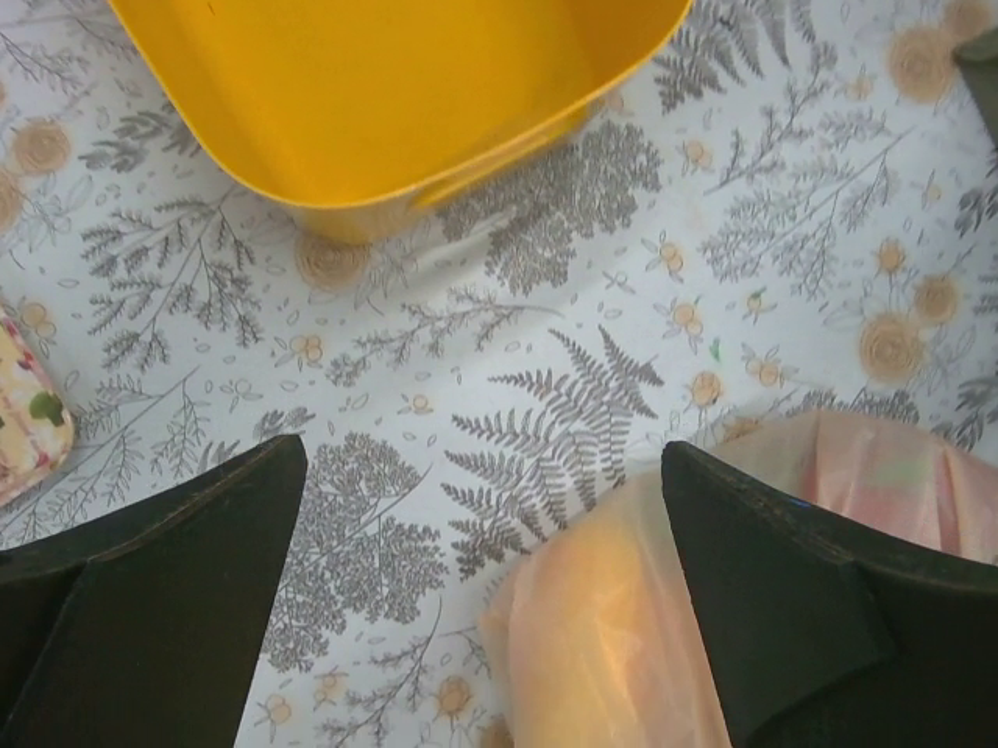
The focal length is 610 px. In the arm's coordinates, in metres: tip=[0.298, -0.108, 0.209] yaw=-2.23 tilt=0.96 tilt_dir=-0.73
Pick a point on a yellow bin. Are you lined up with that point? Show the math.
Yellow bin: pixel (359, 112)
Where the gripper would land if lowered vertically: (450, 439)
Gap right in the image: about -0.051 m
Gap up in the image: about 0.174 m
Image right, in the arm's axes = (cos(yaw), sin(yaw)) = (cos(-2.23), sin(-2.23)) = (-0.612, -0.790)
Image up, in the arm's axes = (-sin(yaw), cos(yaw)) = (0.790, -0.612)
Move = gap right * image right + gap up * image up = -0.051 * (-0.612, -0.790) + 0.174 * (0.790, -0.612) = (0.169, -0.066) m
New position = tip + move = (0.298, -0.108) + (0.169, -0.066) = (0.467, -0.174) m
Length of the move = sqrt(0.169^2 + (-0.066)^2) = 0.181 m
Lined up (within 0.02 m)? 0.181 >= 0.02, so no
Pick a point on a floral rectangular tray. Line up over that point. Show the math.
Floral rectangular tray: pixel (36, 427)
Where the gripper would land if lowered vertically: (450, 439)
Gap right in the image: about -0.213 m
Gap up in the image: about 0.003 m
Image right, in the arm's axes = (cos(yaw), sin(yaw)) = (cos(-2.23), sin(-2.23)) = (-0.612, -0.790)
Image up, in the arm's axes = (-sin(yaw), cos(yaw)) = (0.790, -0.612)
Move = gap right * image right + gap up * image up = -0.213 * (-0.612, -0.790) + 0.003 * (0.790, -0.612) = (0.133, 0.166) m
New position = tip + move = (0.298, -0.108) + (0.133, 0.166) = (0.431, 0.058) m
Length of the move = sqrt(0.133^2 + 0.166^2) = 0.213 m
Lined up to begin with (within 0.02 m)? 0.213 >= 0.02, so no
